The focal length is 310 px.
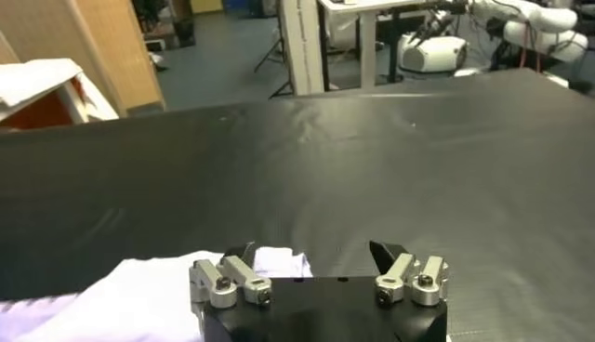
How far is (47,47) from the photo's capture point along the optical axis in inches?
72.40

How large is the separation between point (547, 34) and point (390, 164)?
1.749 meters

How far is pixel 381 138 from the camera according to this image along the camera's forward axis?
38.8 centimetres

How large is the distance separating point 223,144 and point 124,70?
2361 mm

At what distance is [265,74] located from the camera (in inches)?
121.88

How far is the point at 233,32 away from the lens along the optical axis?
16.115 feet

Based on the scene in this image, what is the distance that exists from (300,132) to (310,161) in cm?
7.0

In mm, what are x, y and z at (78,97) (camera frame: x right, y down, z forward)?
(-787, -282, 1079)

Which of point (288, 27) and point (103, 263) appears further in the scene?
point (288, 27)

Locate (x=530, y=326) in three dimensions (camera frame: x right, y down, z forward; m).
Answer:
(0.149, 0.097, 0.195)

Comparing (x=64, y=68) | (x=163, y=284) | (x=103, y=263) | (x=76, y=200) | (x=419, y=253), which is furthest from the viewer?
(x=64, y=68)

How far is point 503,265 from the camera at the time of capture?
9.09 inches

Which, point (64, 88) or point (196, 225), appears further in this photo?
point (64, 88)

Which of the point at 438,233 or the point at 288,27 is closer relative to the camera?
the point at 438,233

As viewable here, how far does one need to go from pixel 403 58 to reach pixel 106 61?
226.8cm

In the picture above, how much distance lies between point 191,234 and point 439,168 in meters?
0.266

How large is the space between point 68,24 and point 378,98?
2.089 metres

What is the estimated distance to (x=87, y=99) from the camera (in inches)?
43.23

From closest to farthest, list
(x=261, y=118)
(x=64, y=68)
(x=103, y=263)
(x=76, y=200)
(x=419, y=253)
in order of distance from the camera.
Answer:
1. (x=419, y=253)
2. (x=103, y=263)
3. (x=76, y=200)
4. (x=261, y=118)
5. (x=64, y=68)

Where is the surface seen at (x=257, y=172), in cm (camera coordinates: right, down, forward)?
(-4.9, -0.5, 36.2)

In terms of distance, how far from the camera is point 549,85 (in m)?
0.449

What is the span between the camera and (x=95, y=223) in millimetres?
324

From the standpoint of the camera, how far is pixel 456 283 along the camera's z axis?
224 millimetres
